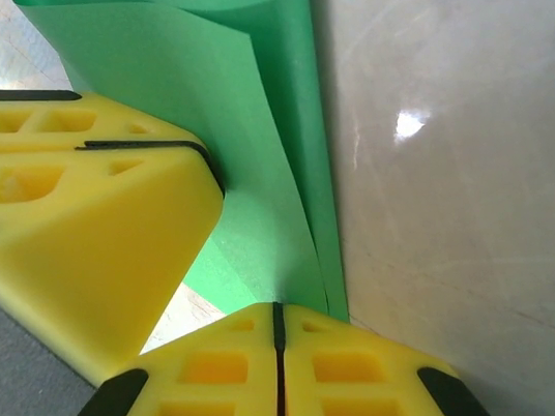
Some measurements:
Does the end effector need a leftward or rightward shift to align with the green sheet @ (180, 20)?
I'd say left.
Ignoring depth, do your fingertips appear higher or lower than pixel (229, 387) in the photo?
In the photo, the fingertips appear higher than pixel (229, 387).
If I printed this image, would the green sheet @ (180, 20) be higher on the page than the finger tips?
Yes.
